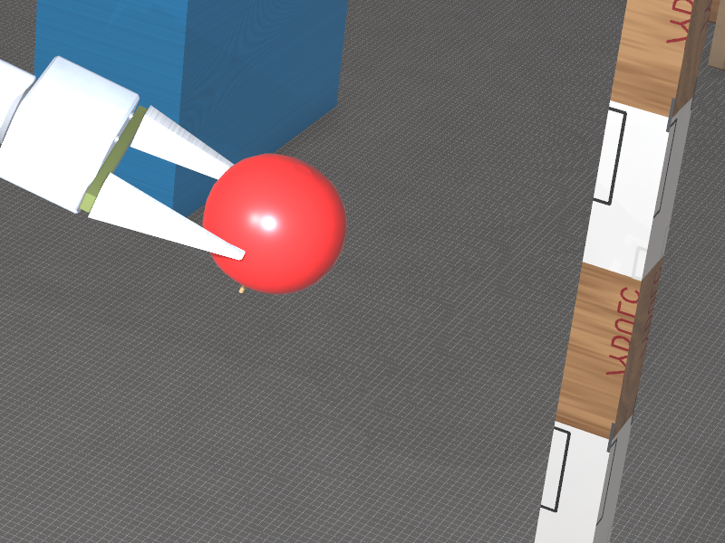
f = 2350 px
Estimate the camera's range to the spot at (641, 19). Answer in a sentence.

From the viewpoint of this photo, the spot at (641, 19) is 1.66 m away.

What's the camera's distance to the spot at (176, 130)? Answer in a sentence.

The spot at (176, 130) has a depth from the camera of 1.29 m.

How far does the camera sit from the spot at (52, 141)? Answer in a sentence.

As far as I can tell, the spot at (52, 141) is 1.21 m from the camera.

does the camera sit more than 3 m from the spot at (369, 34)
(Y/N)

Y

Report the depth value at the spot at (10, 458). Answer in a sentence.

The camera sees the spot at (10, 458) at a depth of 2.69 m.

